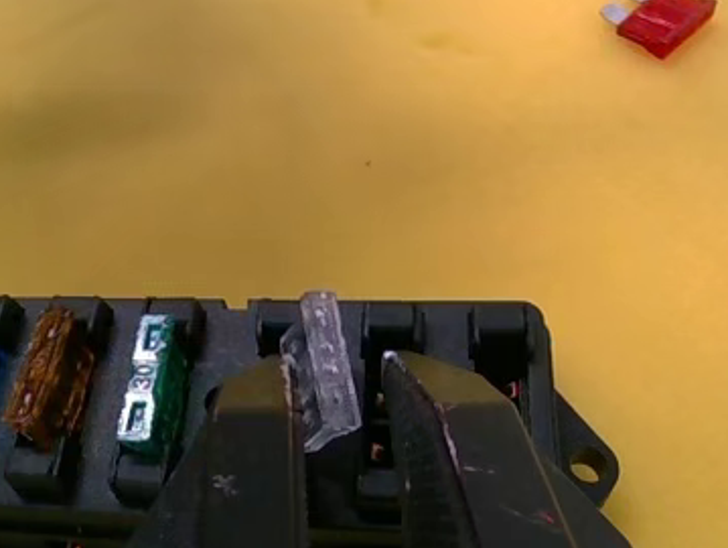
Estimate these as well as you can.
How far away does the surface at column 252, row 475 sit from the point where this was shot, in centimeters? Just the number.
7.0
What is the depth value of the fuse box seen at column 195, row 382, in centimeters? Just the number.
11.7
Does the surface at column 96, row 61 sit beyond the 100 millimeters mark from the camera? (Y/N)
Y
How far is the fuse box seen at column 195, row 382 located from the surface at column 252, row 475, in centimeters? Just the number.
5.0
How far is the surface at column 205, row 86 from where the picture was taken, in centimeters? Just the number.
18.5
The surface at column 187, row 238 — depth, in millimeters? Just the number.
161
